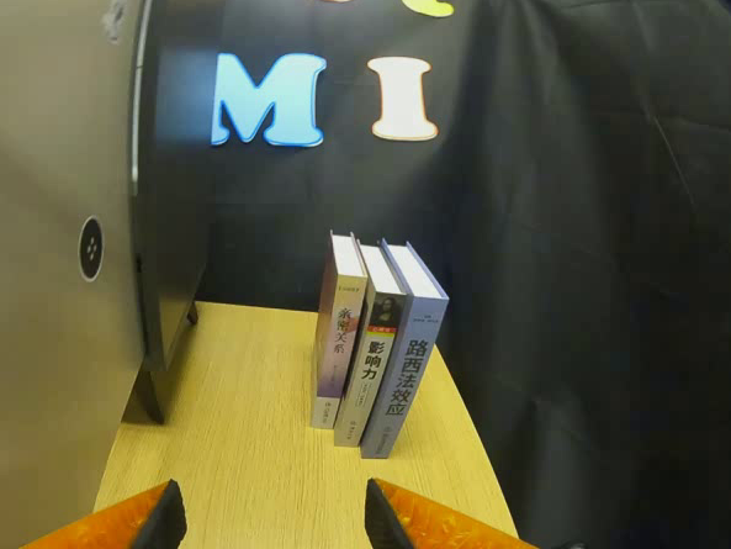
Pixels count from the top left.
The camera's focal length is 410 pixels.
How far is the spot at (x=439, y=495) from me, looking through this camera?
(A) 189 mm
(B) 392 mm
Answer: (B) 392 mm
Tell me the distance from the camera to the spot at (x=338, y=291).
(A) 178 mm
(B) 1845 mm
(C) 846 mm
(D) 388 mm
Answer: (D) 388 mm
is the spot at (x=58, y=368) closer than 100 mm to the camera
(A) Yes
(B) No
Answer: (B) No
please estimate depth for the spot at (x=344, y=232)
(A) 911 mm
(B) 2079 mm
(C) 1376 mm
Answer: (A) 911 mm
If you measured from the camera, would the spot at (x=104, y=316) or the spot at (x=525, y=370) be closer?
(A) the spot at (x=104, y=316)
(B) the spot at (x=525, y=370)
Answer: (A) the spot at (x=104, y=316)
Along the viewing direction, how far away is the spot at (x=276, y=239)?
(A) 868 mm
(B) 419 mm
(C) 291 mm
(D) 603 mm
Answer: (A) 868 mm
